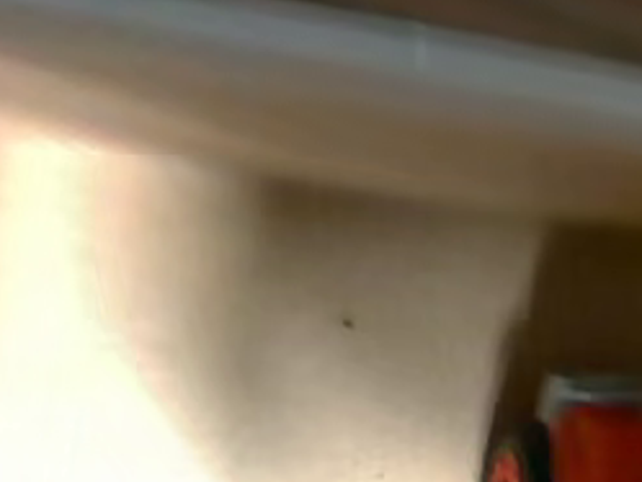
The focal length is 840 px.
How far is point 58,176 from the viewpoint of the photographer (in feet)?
0.53

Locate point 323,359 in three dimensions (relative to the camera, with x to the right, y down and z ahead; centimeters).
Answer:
(0.1, 2.3, 16.4)

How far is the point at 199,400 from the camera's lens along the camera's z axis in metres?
0.16

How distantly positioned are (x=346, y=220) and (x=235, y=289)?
0.083 ft

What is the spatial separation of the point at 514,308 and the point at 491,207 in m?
0.02

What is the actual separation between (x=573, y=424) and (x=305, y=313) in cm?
5.7

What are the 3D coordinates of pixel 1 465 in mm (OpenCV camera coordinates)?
(-59, 42, 162)

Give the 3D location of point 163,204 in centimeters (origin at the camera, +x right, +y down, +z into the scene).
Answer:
(-2.9, -0.7, 16.3)

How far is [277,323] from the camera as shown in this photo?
0.16m

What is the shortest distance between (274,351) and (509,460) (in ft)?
0.16

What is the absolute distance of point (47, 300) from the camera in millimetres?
162

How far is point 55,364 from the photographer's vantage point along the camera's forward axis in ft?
0.53

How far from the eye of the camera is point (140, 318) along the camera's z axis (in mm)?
163

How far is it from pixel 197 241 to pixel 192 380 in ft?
0.09

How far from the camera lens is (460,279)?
16.4 cm

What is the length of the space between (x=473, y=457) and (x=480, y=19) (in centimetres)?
8.8

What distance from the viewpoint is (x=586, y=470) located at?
0.12 meters

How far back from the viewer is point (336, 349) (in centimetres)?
16.4
